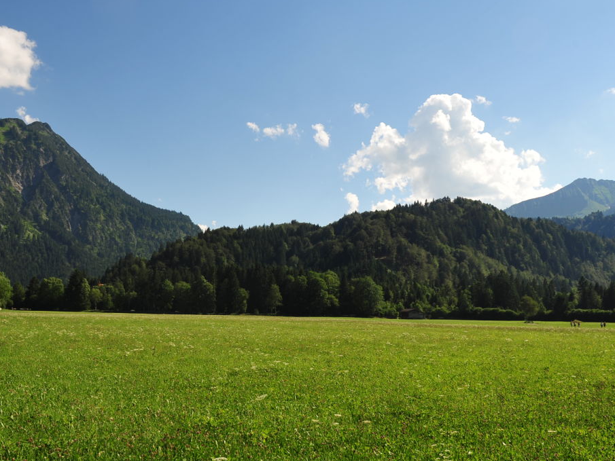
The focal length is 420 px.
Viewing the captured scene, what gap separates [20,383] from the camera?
53.4 feet

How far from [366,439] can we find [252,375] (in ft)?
32.2

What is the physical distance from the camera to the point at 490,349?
3411 centimetres

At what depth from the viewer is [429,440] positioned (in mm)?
11025

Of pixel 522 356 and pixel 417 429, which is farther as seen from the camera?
pixel 522 356

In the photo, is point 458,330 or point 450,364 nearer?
point 450,364

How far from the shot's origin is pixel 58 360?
73.5 feet

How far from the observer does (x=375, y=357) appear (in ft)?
88.7

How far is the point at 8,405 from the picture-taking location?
12980 millimetres

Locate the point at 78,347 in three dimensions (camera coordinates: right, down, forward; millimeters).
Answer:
(-15915, 8186, 28300)

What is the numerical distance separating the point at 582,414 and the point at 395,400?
18.1ft

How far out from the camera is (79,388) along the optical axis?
628 inches

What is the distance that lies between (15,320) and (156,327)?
2301cm

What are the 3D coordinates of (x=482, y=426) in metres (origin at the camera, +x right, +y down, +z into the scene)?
(4.82, 5.48, 12.46)

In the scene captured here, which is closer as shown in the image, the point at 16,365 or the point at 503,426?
the point at 503,426

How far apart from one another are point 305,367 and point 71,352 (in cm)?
1542

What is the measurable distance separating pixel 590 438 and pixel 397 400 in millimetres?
5449

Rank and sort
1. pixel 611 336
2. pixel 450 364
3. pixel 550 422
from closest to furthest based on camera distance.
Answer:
1. pixel 550 422
2. pixel 450 364
3. pixel 611 336

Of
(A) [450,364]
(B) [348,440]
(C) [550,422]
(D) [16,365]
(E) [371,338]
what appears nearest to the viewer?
(B) [348,440]

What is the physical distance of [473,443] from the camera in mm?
10908

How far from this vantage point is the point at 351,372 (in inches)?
827

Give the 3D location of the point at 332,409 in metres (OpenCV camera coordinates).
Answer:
(0.76, 5.79, 13.98)

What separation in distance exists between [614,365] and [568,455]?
18.4 meters
